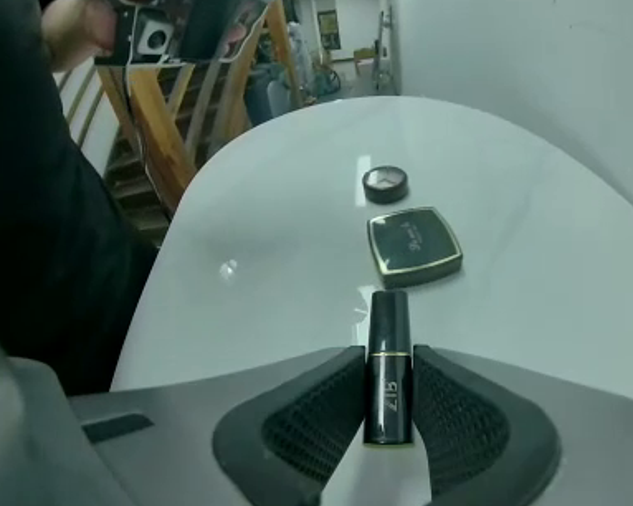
the black lipstick seen at (387, 374) depth estimate (cm) = 10.6
the spot at pixel (524, 353) z distance from camera (cm) = 11.7
foreground pick, the spot at pixel (326, 439) vs the spot at pixel (387, 361) = spot at pixel (326, 439)
est. distance the spot at pixel (387, 361) to the black lipstick seen at (387, 374) (cm) = 0.6
